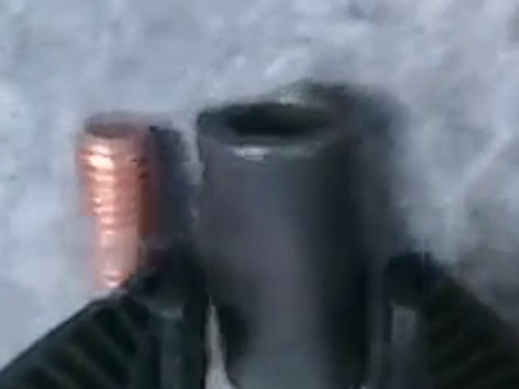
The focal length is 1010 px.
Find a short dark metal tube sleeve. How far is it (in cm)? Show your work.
Pixel: (284, 243)
Edges: (205, 257), (362, 248)
Size in the image = √((362 - 205)² + (257 - 248)²) = 157 px
True size ≈ 1.8 cm
Depth = focal length · true size / size in the image = 1010 · 1.8 / 157 = 11.6 cm
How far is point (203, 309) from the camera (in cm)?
11.7
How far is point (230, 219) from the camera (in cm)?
10.9
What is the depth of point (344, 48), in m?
0.118
